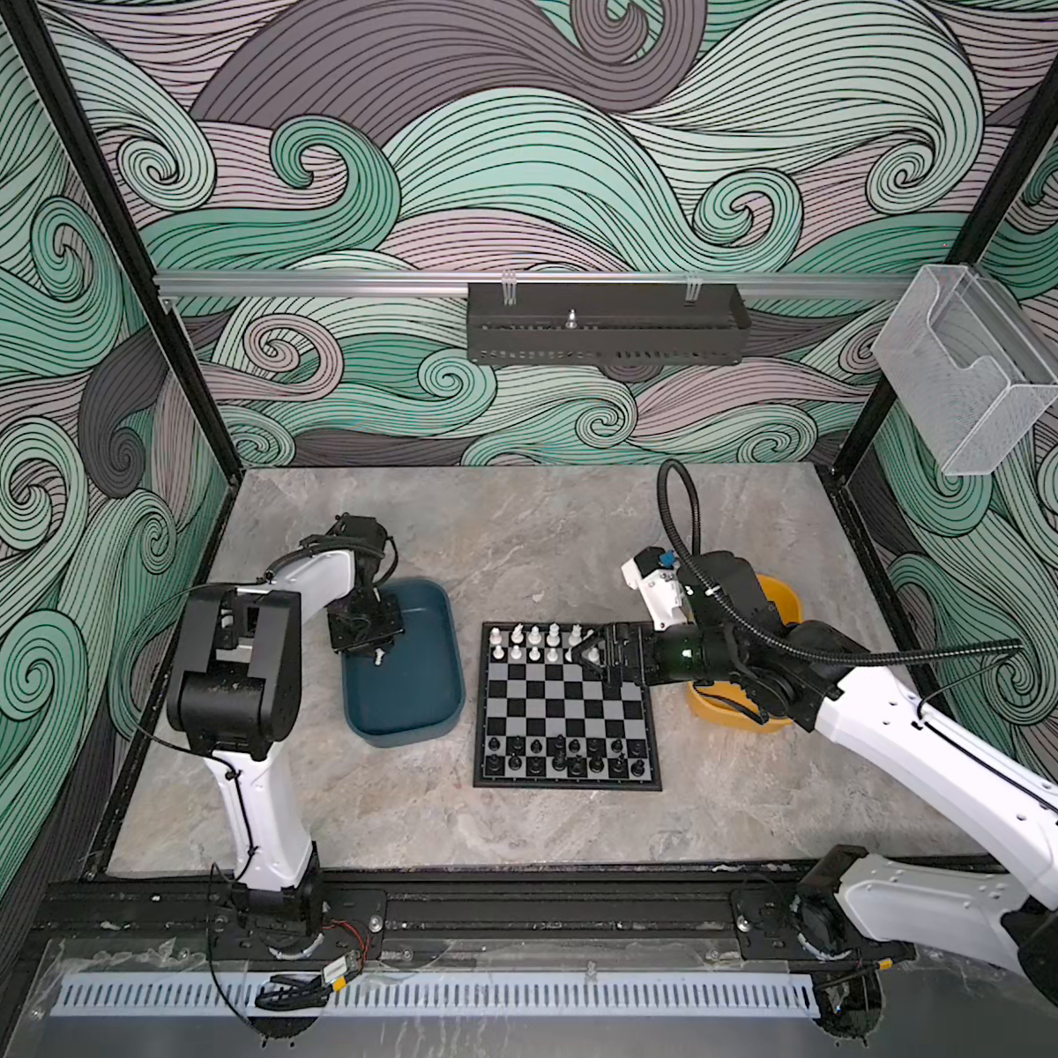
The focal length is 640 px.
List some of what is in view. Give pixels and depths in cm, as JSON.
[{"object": "black chess pieces group", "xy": [569, 756], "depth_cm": 86.1}]
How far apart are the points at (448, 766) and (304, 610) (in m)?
0.410
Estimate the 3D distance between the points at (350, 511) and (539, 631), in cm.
43.9
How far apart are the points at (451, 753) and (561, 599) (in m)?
0.308
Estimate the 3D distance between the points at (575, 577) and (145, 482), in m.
0.702
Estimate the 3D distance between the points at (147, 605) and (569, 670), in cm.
65.9
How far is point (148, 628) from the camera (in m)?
0.999
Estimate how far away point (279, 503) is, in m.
1.194
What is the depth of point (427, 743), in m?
0.890
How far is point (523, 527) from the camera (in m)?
1.165
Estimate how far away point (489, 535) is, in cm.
114.4
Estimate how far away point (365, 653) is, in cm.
90.9
